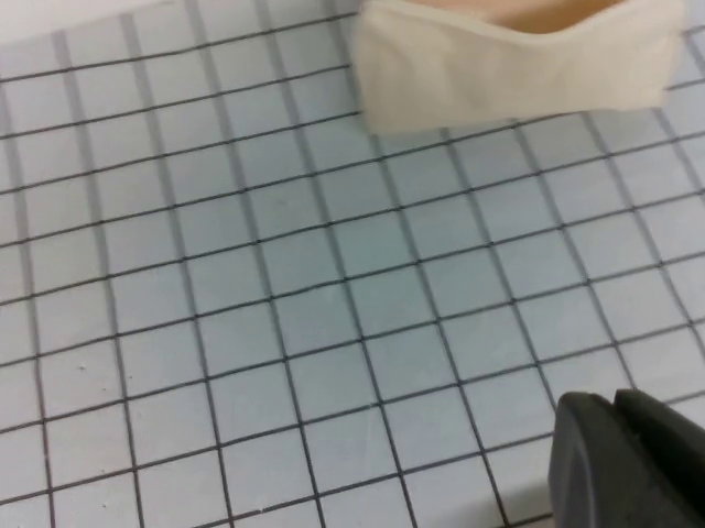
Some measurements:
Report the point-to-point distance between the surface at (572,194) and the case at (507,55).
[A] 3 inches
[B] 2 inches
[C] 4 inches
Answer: C
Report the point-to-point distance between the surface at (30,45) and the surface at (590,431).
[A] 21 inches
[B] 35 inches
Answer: A
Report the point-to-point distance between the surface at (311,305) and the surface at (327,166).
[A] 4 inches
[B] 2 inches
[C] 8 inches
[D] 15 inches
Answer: A
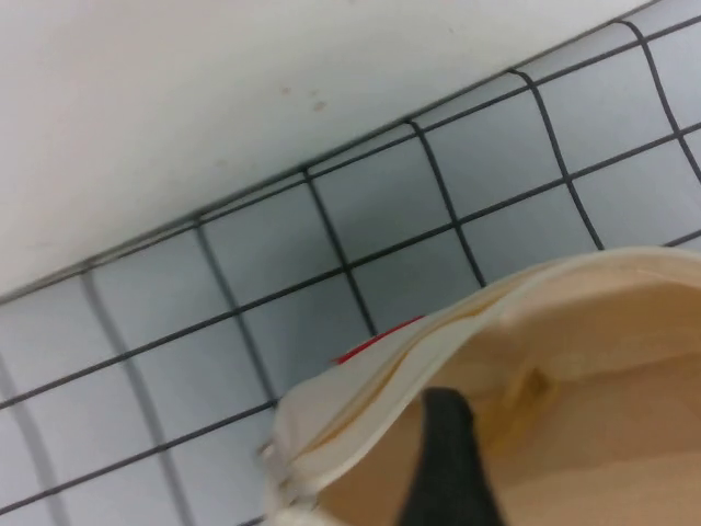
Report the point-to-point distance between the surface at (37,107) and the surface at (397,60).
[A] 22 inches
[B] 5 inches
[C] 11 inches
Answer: B
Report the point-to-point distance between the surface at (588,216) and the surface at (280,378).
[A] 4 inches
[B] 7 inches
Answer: B
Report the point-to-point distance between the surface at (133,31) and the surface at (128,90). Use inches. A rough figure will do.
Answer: 1 inch.
